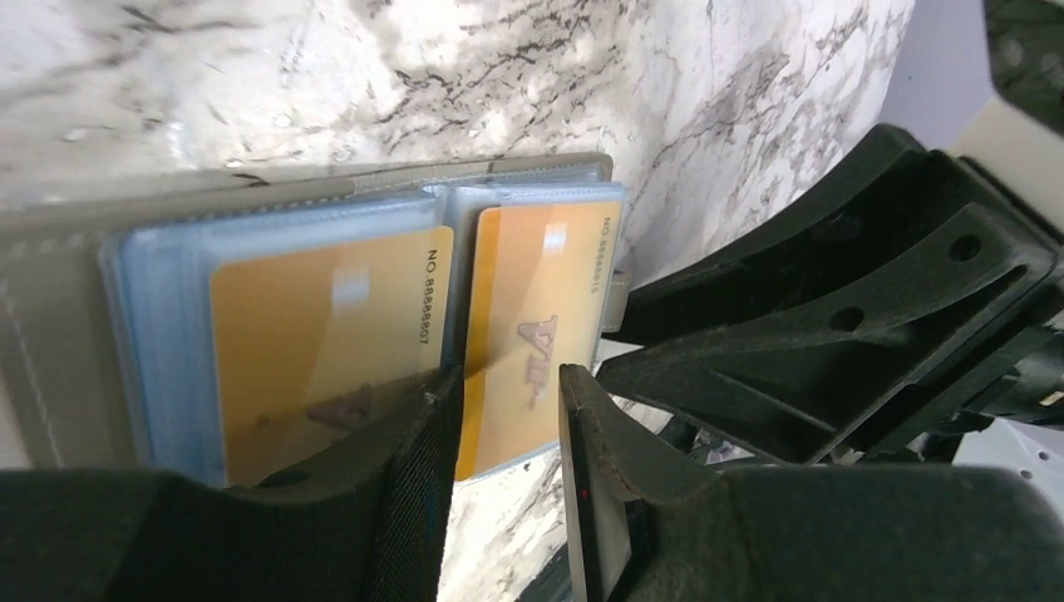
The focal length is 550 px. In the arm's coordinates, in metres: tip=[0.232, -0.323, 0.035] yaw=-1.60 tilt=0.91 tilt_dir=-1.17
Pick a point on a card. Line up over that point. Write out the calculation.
Card: pixel (545, 243)
Going straight down, the gripper lands at: (484, 361)
Error right in the picture ~ 0.023 m
Error up in the picture ~ 0.030 m
Picture right, in the arm's axes = (cos(yaw), sin(yaw)) = (cos(-1.60), sin(-1.60)) = (-0.029, -1.000)
Picture up, in the arm's axes = (-sin(yaw), cos(yaw)) = (1.000, -0.029)
Move = error right * picture right + error up * picture up = 0.023 * (-0.029, -1.000) + 0.030 * (1.000, -0.029) = (0.029, -0.024) m
Target = tip + move = (0.232, -0.323) + (0.029, -0.024) = (0.261, -0.347) m
Distance to move = sqrt(0.029**2 + (-0.024)**2) = 0.038 m
Already lined up (within 0.02 m)? 0.038 >= 0.02, so no
